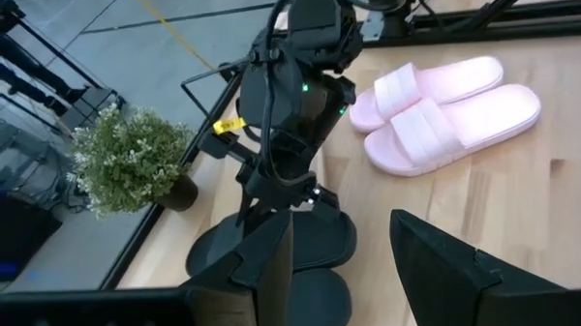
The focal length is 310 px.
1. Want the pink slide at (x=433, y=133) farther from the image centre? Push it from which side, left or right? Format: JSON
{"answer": "left"}
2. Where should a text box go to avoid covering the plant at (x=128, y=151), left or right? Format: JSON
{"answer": "right"}
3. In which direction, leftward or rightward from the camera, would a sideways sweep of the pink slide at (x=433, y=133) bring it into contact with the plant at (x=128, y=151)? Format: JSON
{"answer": "leftward"}
